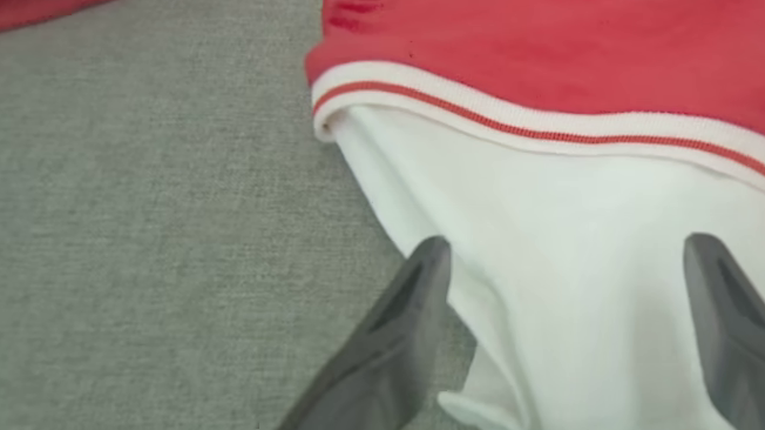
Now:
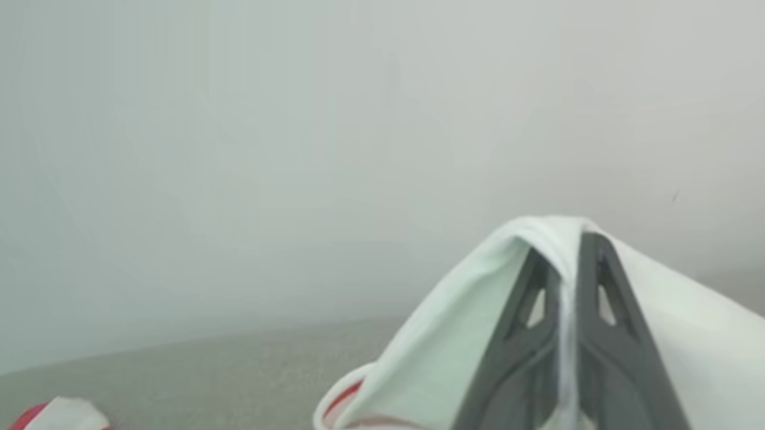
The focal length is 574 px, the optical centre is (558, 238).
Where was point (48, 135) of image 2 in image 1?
out of view
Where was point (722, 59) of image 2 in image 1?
out of view
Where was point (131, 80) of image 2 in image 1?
out of view
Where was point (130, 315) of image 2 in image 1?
out of view
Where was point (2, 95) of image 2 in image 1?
out of view
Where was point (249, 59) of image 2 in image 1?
out of view
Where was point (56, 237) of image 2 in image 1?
out of view
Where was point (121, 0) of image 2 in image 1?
out of view
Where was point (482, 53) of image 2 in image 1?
out of view
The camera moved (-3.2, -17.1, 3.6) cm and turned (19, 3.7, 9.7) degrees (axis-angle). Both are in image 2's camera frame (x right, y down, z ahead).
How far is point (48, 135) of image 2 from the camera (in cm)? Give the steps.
Same point in image 1: out of view, so can't triangulate
Depth ≈ 43.4 cm
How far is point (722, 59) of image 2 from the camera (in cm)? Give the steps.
Same point in image 1: out of view, so can't triangulate
Depth ≈ 54.9 cm
